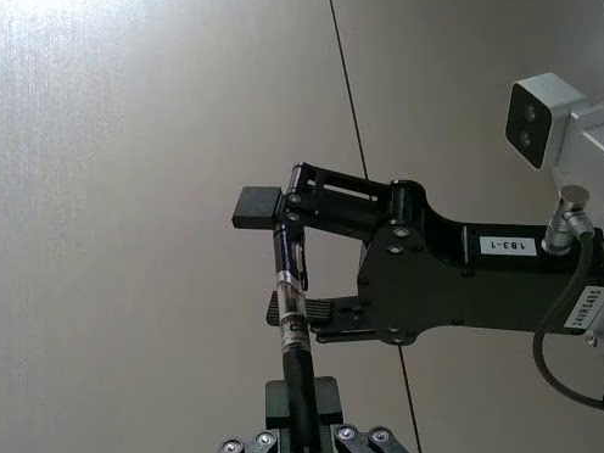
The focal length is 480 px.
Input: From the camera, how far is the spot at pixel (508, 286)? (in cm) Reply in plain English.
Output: In camera coordinates, the spot at pixel (508, 286) has a depth of 20.4 centimeters.
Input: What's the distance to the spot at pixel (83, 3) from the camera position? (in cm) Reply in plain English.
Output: Measured from the camera, the spot at pixel (83, 3) is 45.3 centimeters away.
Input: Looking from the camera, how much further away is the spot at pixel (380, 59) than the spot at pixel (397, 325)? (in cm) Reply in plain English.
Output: The range offset of the spot at pixel (380, 59) beyond the spot at pixel (397, 325) is 46.1 centimeters.
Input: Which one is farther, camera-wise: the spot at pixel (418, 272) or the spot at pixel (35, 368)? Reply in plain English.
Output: Out of the spot at pixel (418, 272) and the spot at pixel (35, 368), the one further from the camera is the spot at pixel (35, 368).
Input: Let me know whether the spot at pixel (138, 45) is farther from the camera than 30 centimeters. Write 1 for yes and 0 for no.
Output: 1
